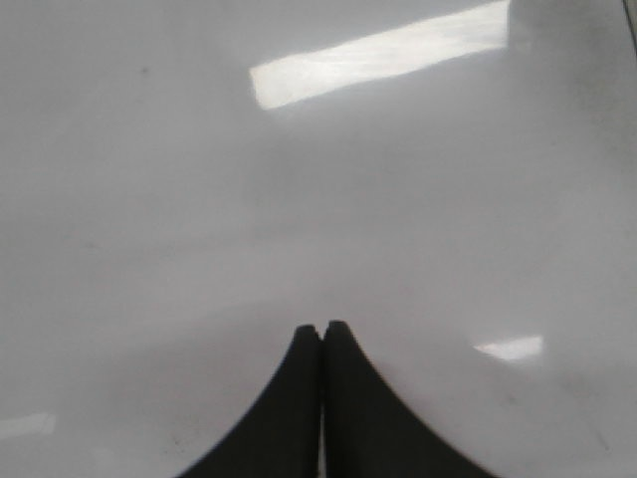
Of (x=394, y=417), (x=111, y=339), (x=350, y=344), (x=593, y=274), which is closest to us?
(x=394, y=417)

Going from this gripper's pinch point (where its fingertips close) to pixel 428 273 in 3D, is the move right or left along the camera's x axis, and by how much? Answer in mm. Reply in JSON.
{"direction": "right", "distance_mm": 36}

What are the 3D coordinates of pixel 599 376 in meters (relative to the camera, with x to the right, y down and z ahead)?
(0.088, 0.047, 0.156)

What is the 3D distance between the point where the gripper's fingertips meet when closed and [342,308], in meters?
0.053

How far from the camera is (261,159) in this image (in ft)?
0.586

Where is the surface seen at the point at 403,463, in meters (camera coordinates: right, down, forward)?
(0.010, 0.030, 0.063)

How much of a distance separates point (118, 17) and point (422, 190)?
0.445 ft

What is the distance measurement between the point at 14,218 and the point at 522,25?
0.200 m

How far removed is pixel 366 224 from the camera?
6.72 inches

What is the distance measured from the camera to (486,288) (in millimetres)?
164

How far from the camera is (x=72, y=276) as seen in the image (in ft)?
0.613

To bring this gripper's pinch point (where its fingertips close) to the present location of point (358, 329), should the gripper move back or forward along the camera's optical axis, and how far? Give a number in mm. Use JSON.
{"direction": "forward", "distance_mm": 52}

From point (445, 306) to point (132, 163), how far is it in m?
0.126

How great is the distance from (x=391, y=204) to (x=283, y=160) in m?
0.042

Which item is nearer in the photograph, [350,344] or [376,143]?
[350,344]

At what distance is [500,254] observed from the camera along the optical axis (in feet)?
0.538

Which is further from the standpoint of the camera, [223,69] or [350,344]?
[223,69]

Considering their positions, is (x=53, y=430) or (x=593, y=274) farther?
(x=53, y=430)

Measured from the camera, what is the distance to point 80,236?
7.37 inches

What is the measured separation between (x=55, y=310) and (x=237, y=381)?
3.01 inches

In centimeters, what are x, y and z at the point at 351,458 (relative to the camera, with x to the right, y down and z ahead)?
(0.4, 3.0, 6.5)

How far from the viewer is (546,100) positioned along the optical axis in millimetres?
164

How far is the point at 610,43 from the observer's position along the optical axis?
0.526 ft

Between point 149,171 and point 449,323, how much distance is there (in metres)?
0.122

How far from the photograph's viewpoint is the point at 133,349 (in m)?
0.181

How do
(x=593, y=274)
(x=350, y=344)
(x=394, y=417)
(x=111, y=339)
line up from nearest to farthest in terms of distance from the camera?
(x=394, y=417)
(x=350, y=344)
(x=593, y=274)
(x=111, y=339)

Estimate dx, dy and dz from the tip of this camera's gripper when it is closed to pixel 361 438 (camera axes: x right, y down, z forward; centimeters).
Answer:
(0.5, -0.2, -4.8)
